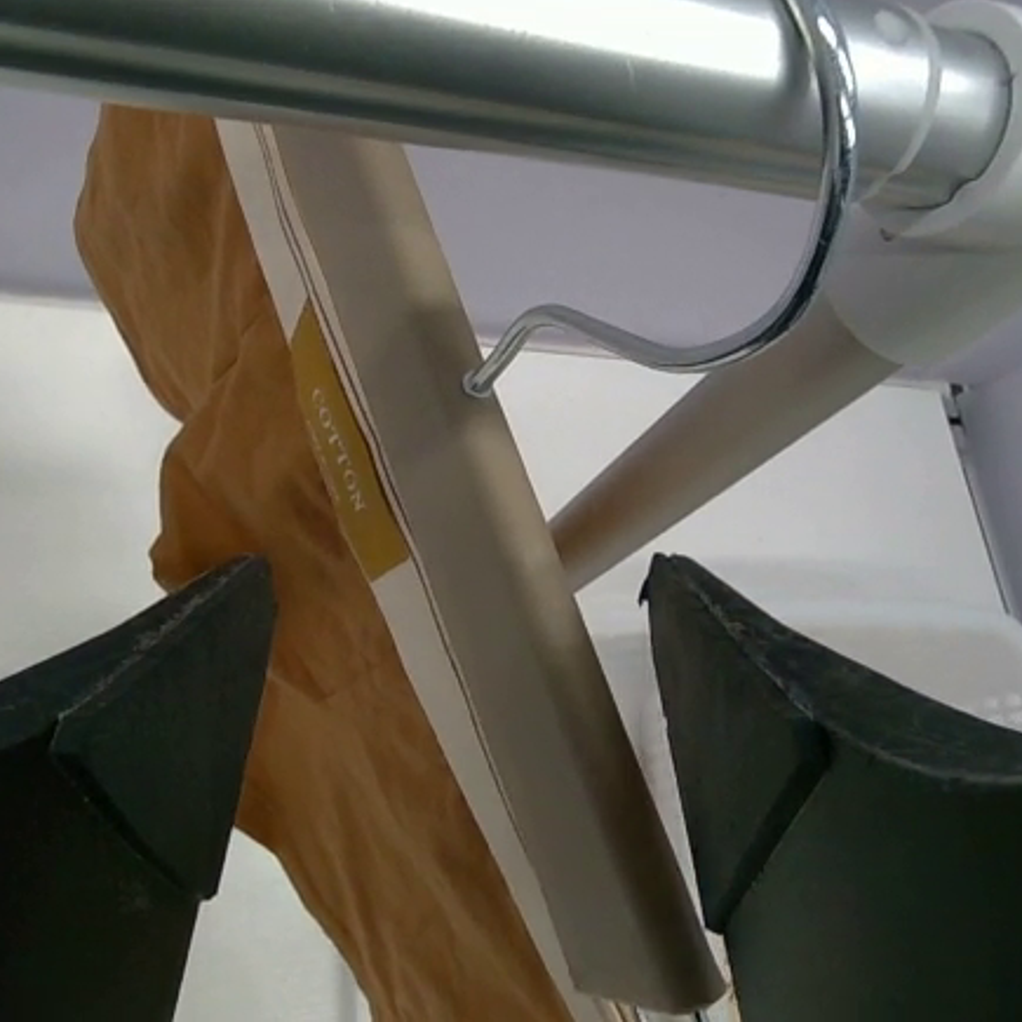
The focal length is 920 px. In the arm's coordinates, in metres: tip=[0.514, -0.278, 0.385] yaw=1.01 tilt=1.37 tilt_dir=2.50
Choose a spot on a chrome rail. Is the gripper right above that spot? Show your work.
Chrome rail: pixel (325, 1)
Going straight down, the gripper lands at: (459, 571)
Error right in the picture ≈ -0.042 m
Error up in the picture ≈ 0.007 m
Picture right, in the arm's axes = (cos(yaw), sin(yaw)) = (cos(1.01), sin(1.01)) = (0.532, 0.847)
Picture up, in the arm's axes = (-sin(yaw), cos(yaw)) = (-0.847, 0.532)
Move = error right × picture right + error up × picture up = -0.042 × (0.532, 0.847) + 0.007 × (-0.847, 0.532) = (-0.028, -0.032) m
Goal = tip + move = (0.514, -0.278) + (-0.028, -0.032) = (0.486, -0.310) m
Length of the move = √((-0.028)² + (-0.032)²) = 0.043 m
Lined up (within 0.02 m)? 0.043 ≥ 0.02, so no
